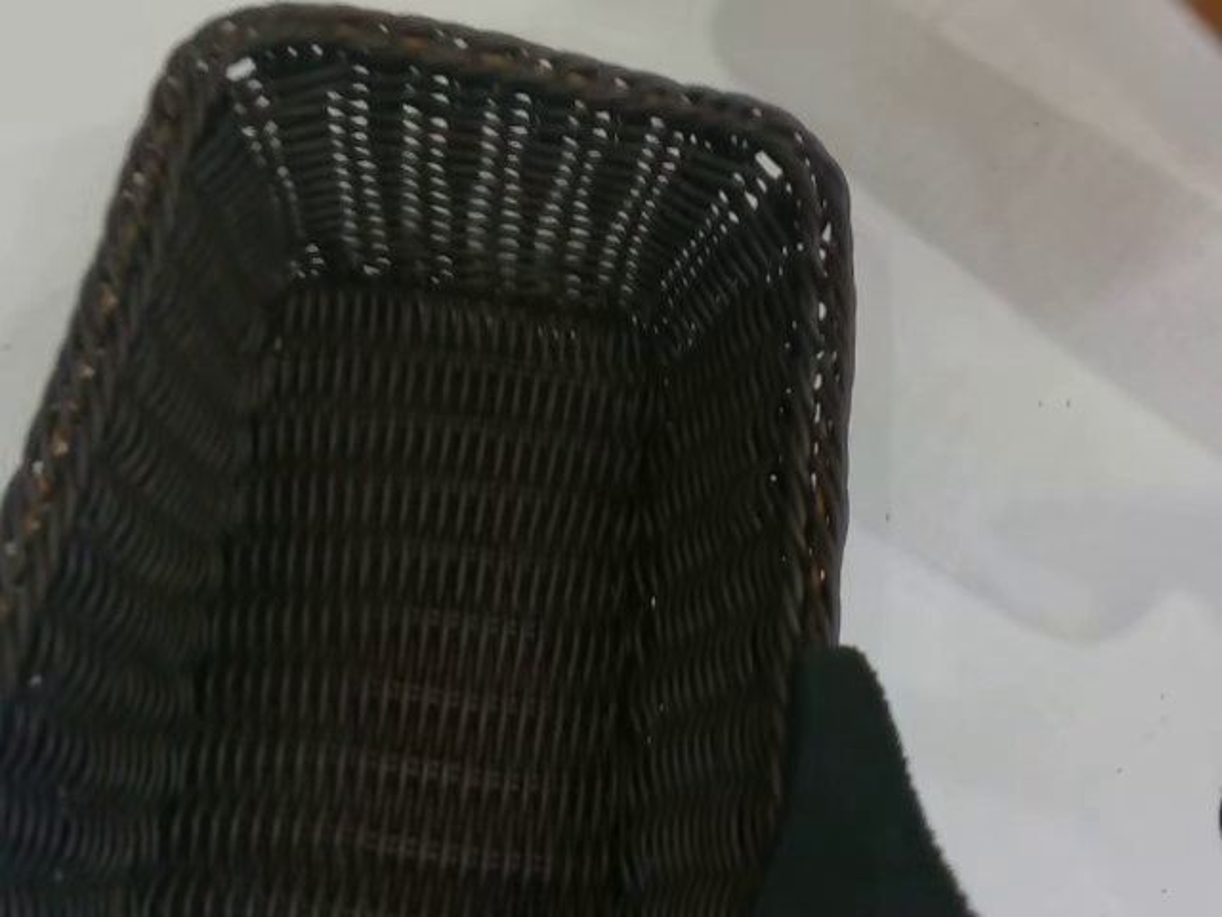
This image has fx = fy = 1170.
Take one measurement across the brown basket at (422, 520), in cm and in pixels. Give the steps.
True size ≈ 20.9 cm
Edge pixels: (25, 460), (845, 463)
Apparent size = sqrt((845 - 25)^2 + (463 - 460)^2) = 820 px
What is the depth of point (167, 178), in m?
0.33
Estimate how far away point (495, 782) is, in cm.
35.9
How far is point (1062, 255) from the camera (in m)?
0.49
